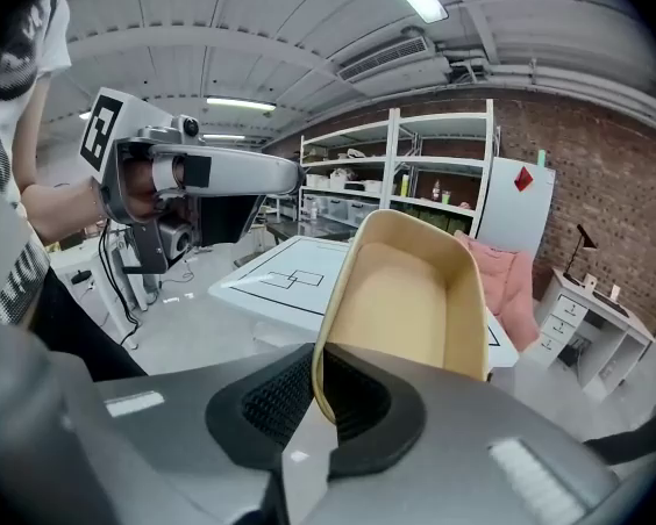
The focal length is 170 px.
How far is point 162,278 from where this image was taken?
5.803ft

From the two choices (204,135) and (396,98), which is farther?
(204,135)

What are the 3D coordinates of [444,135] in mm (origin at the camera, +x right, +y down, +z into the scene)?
(1475, -1564, 1671)

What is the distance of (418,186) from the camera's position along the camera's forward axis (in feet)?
7.201

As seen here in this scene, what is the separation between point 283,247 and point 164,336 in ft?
4.555

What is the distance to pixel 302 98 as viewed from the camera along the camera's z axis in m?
2.829

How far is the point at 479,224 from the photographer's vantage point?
127.8 centimetres

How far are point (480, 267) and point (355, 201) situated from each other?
1.648 m

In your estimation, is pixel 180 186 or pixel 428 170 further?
pixel 428 170

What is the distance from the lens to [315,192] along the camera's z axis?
3.271 m

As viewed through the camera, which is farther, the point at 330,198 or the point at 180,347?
the point at 330,198

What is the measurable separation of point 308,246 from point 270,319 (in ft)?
1.581

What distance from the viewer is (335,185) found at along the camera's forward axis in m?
2.603

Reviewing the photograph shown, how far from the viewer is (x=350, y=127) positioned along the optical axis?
2845 millimetres

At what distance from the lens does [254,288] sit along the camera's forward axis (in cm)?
47.6

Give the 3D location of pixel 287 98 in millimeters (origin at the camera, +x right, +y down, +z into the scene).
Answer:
(-814, -3455, 2800)

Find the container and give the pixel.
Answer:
[408, 292]

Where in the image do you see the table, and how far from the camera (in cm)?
[287, 279], 53.9 cm

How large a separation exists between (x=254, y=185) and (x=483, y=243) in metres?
1.841
